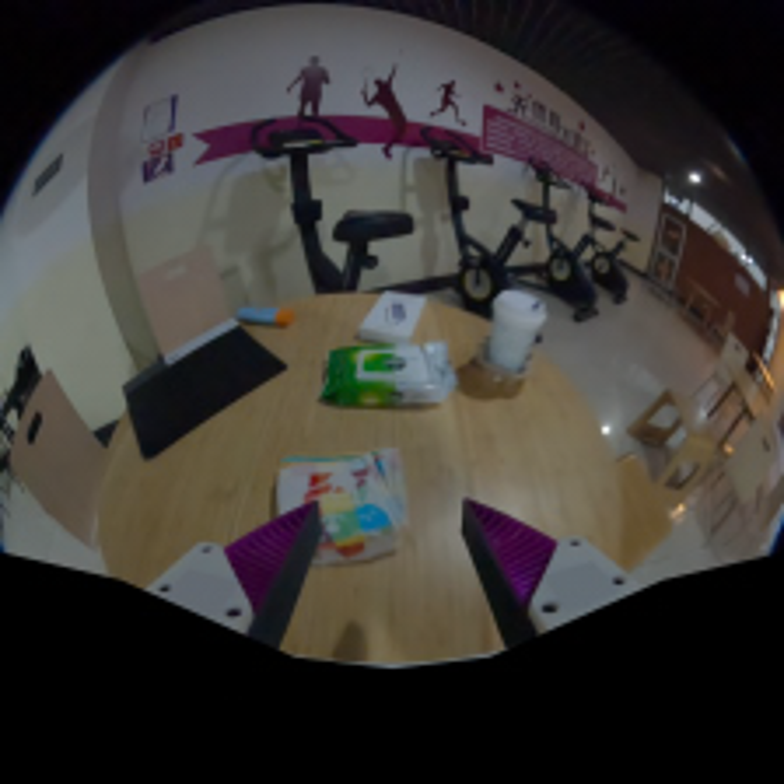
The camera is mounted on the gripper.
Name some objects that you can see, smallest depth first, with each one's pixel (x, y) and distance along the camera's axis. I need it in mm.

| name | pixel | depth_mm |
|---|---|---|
| white paper cup | [519, 316] | 445 |
| green wet wipes pack | [404, 372] | 485 |
| white box | [393, 316] | 640 |
| black exercise bike | [358, 229] | 916 |
| black exercise bike | [484, 274] | 1957 |
| black exercise bike | [603, 264] | 3193 |

